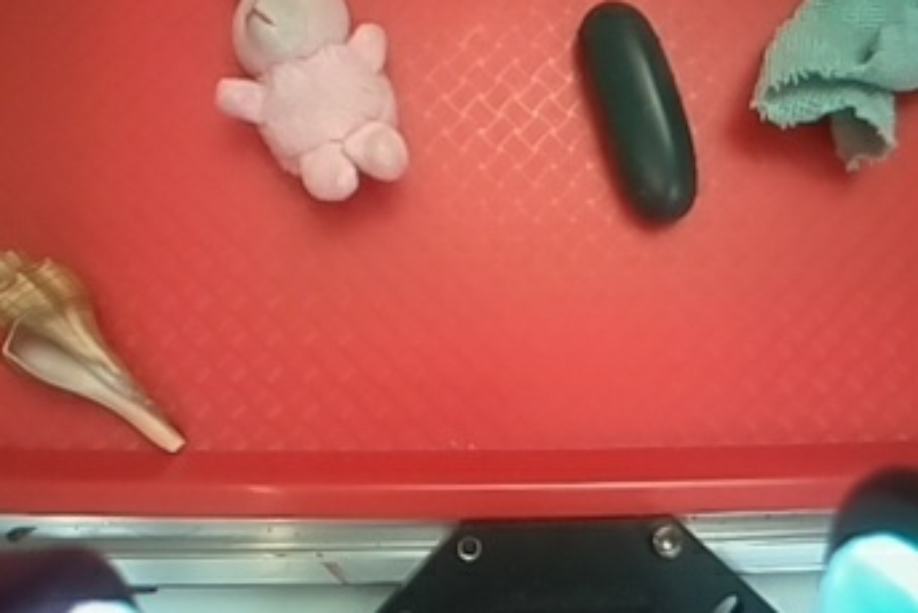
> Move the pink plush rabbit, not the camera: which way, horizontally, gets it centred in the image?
Right.
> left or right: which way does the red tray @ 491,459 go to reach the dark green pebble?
Right.
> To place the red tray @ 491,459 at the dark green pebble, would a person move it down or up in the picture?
Up.
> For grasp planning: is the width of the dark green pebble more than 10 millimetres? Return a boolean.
True
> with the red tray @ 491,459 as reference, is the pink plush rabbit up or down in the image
Up.
